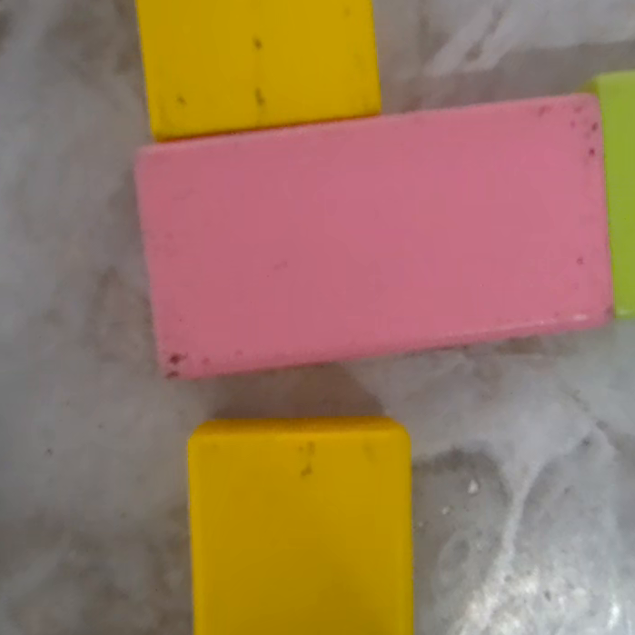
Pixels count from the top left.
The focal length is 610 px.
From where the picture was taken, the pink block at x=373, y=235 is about 7.8 centimetres away.
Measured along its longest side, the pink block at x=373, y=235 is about 5.9 centimetres.
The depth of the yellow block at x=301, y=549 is 8.0 centimetres.
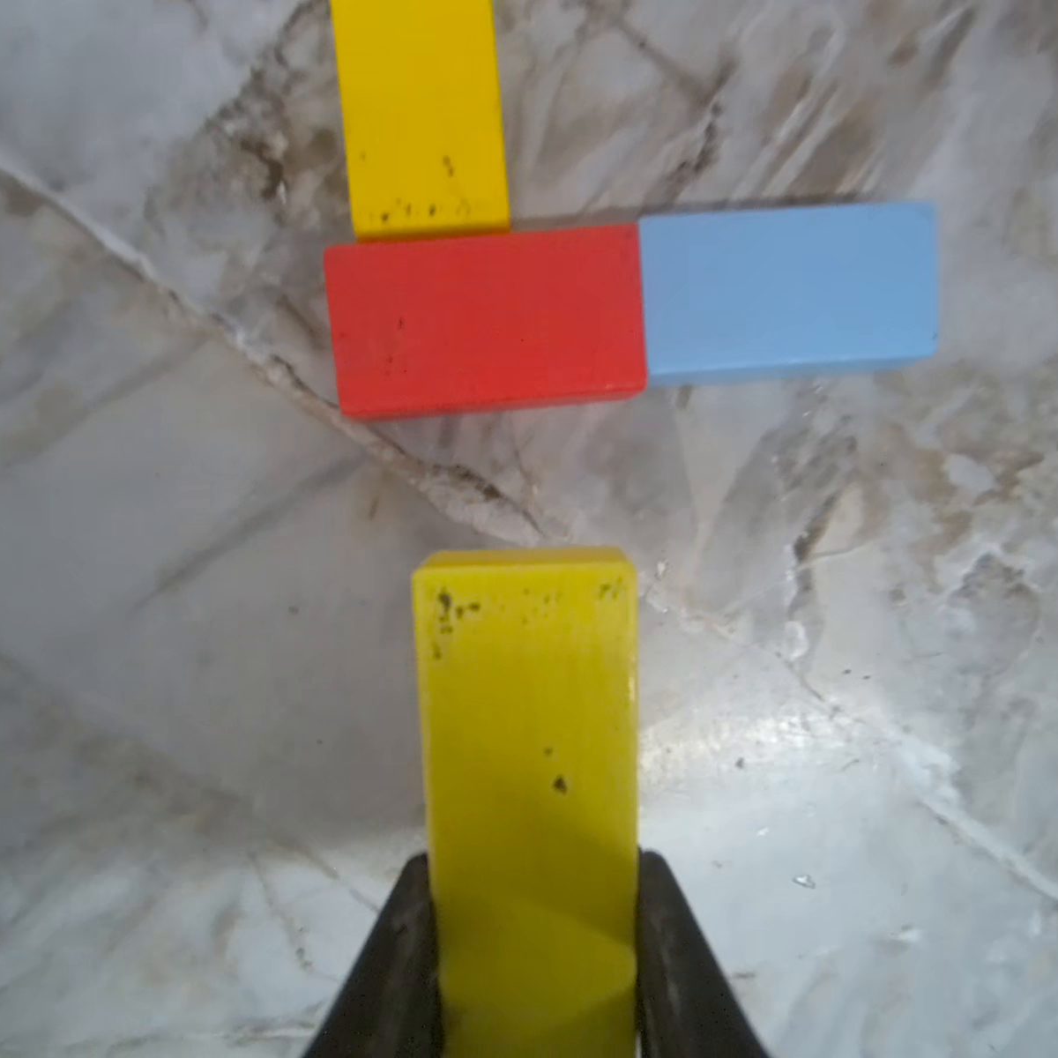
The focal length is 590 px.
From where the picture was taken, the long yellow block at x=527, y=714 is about 7.6 centimetres away.
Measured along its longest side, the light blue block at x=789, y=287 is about 5.9 centimetres.
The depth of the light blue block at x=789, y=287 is 11.4 centimetres.
